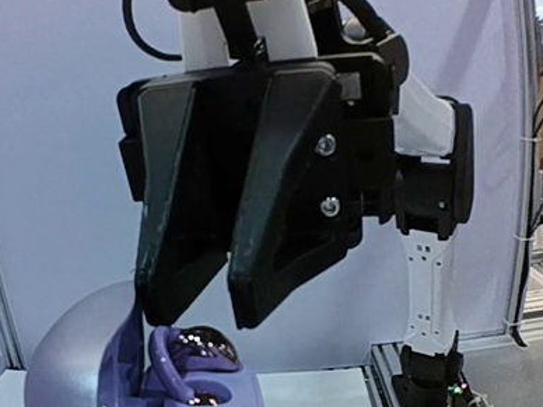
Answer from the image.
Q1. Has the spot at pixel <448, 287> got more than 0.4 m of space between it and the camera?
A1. yep

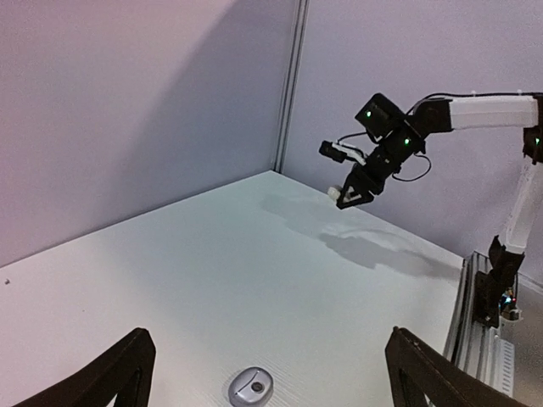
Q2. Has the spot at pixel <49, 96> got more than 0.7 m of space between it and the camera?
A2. nope

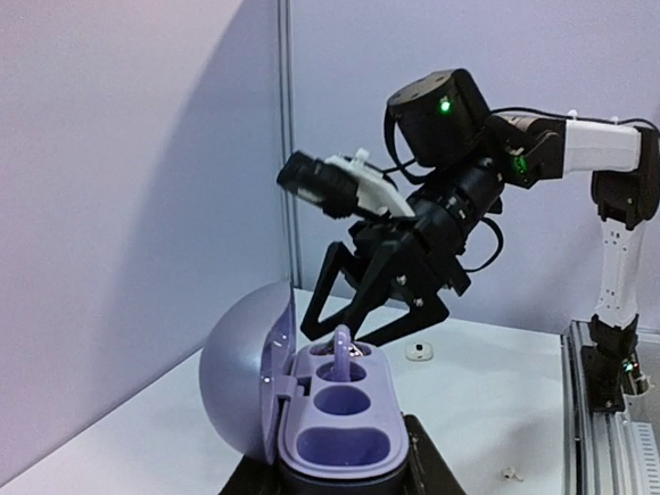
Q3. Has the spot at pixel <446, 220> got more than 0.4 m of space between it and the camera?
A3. nope

